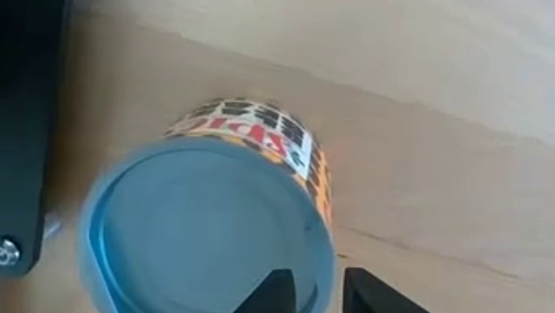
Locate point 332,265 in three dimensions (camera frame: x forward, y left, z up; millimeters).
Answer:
(122, -13, -26)

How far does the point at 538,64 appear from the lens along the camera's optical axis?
163 mm

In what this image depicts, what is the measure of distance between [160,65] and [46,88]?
0.037 meters

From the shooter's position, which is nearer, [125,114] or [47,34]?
[47,34]

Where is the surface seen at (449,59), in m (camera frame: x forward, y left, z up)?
(0.165, -0.052, 0.030)

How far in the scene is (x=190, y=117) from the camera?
150 mm

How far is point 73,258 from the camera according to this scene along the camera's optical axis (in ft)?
0.643

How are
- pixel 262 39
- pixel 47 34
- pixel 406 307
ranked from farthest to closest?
pixel 262 39
pixel 47 34
pixel 406 307

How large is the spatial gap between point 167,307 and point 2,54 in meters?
0.085

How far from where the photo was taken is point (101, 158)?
0.184 meters

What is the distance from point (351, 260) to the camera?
0.187 meters

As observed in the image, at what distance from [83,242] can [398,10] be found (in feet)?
0.368

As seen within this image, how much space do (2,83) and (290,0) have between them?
0.290 feet

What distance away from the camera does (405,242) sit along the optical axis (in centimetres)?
18.4

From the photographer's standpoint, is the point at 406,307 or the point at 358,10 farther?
the point at 358,10

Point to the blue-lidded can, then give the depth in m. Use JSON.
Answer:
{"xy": [203, 250], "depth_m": 0.130}

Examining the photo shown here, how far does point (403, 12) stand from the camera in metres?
0.162

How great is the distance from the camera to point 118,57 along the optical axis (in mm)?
173
